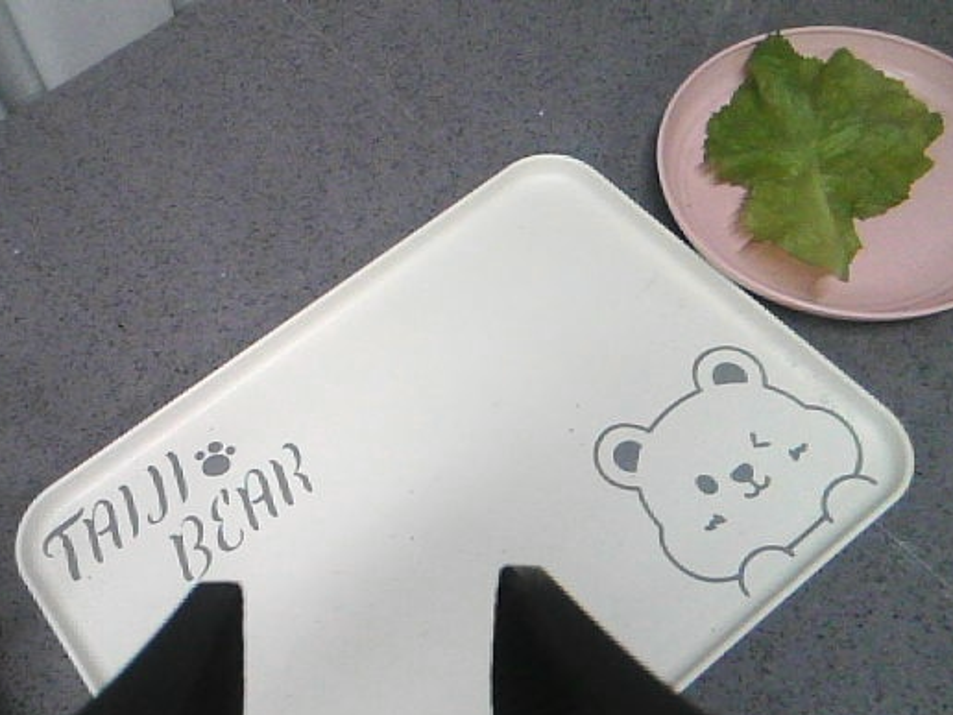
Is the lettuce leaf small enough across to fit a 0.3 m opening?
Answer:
Yes
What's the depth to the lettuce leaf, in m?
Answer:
About 0.502 m
